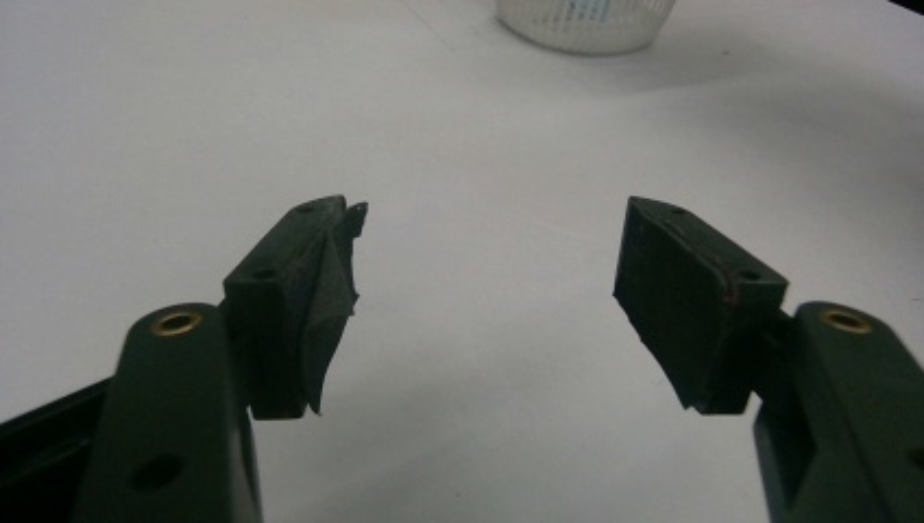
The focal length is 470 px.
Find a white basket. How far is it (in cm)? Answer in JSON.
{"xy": [578, 27], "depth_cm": 30.1}
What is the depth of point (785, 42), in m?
0.387
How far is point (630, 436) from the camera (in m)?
0.147
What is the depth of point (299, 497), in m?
0.124
